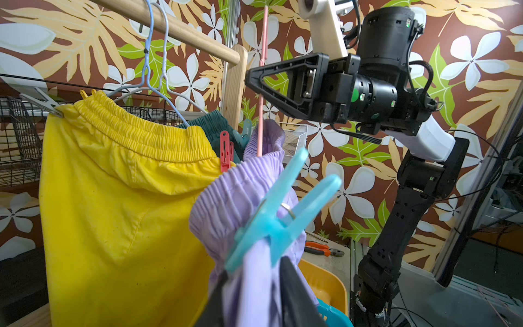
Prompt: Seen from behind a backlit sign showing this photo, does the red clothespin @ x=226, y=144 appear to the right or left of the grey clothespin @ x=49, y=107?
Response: left

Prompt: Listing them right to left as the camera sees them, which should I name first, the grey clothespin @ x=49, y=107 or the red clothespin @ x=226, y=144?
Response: the red clothespin

